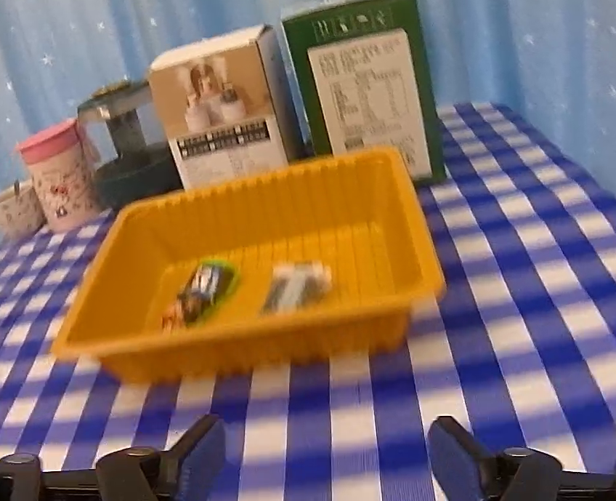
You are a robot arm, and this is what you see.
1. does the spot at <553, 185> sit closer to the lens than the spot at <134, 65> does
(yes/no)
yes
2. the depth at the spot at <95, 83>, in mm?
950 mm
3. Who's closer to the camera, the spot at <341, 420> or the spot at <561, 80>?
the spot at <341, 420>
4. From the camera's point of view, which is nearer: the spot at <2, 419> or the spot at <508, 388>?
the spot at <508, 388>
